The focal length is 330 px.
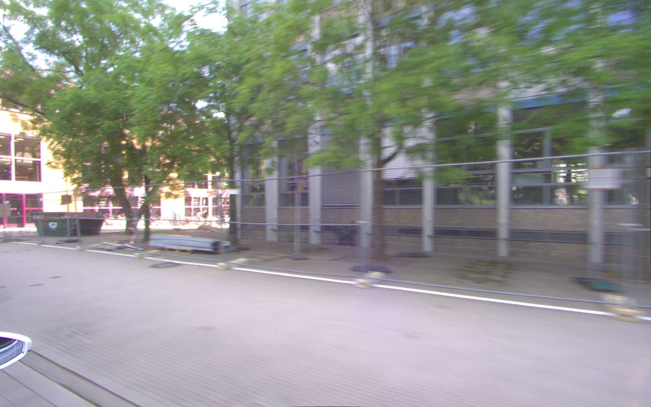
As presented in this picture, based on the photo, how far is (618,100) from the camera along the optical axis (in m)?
4.32

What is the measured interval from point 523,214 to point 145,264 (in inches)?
483

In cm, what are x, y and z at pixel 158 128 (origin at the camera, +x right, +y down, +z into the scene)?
(-457, -212, 907)

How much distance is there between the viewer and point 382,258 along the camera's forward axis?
342 inches

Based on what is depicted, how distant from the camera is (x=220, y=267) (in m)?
7.60

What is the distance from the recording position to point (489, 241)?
494 inches

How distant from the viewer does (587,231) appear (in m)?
11.0

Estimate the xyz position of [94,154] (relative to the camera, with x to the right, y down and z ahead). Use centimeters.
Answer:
(-766, -175, 1103)

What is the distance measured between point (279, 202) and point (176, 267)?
32.3 ft

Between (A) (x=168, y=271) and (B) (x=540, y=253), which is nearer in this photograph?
(A) (x=168, y=271)

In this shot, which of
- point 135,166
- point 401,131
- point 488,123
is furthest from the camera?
point 135,166

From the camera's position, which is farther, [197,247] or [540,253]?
[540,253]

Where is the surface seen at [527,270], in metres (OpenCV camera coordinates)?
(4.45, 1.30, 7.34)

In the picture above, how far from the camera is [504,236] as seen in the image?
1177 cm

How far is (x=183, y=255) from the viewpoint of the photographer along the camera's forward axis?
9980mm

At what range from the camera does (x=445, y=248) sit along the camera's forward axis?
13.3 metres

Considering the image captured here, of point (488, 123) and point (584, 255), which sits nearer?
point (488, 123)

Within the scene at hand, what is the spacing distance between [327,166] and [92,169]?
10212 mm

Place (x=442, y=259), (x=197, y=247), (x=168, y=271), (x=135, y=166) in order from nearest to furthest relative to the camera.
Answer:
(x=168, y=271), (x=442, y=259), (x=197, y=247), (x=135, y=166)

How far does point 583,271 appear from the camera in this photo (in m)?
7.37

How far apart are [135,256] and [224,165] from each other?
354 centimetres

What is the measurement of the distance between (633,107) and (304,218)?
13605 millimetres

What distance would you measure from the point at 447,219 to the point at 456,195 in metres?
1.03
